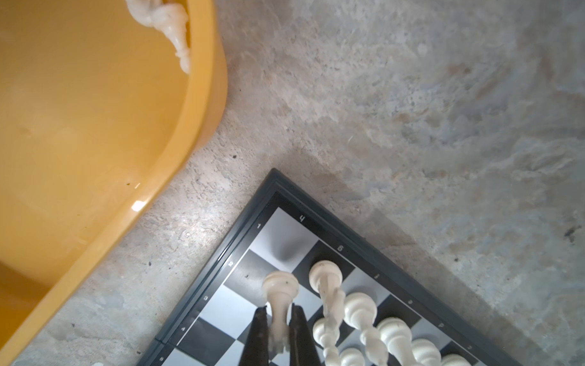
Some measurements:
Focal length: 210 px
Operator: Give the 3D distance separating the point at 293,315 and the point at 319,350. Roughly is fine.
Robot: 3 inches
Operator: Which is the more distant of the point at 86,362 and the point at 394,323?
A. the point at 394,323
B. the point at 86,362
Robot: B. the point at 86,362
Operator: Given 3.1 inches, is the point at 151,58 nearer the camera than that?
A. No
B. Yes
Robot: A. No
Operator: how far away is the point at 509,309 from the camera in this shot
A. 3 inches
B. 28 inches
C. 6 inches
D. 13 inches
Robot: C. 6 inches
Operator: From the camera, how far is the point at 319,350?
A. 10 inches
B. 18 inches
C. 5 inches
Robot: C. 5 inches
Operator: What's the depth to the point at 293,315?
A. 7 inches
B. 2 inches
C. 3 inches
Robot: C. 3 inches
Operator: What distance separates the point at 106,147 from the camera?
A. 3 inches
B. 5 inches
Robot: B. 5 inches
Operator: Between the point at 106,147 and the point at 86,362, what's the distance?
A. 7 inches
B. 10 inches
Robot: A. 7 inches
